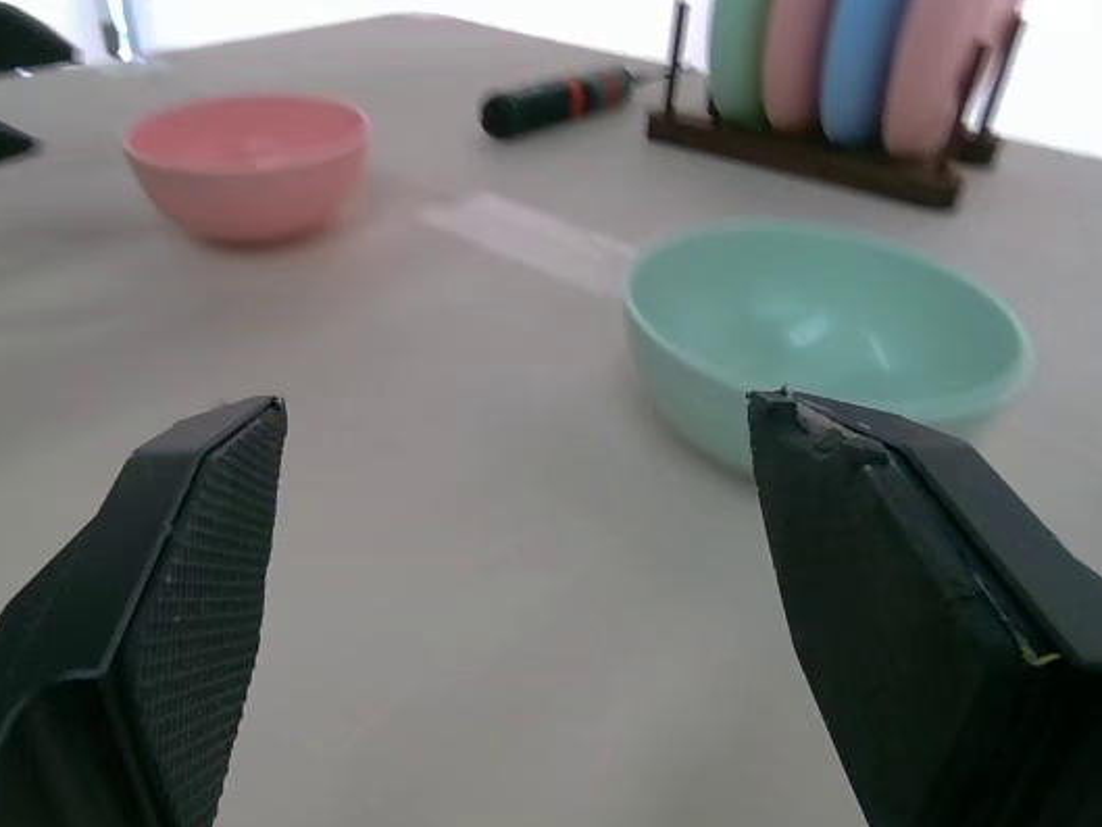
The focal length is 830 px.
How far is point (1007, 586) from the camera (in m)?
0.060
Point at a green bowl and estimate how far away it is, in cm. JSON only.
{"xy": [821, 332], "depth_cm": 32.7}
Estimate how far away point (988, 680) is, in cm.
5.8
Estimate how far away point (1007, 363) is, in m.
0.258
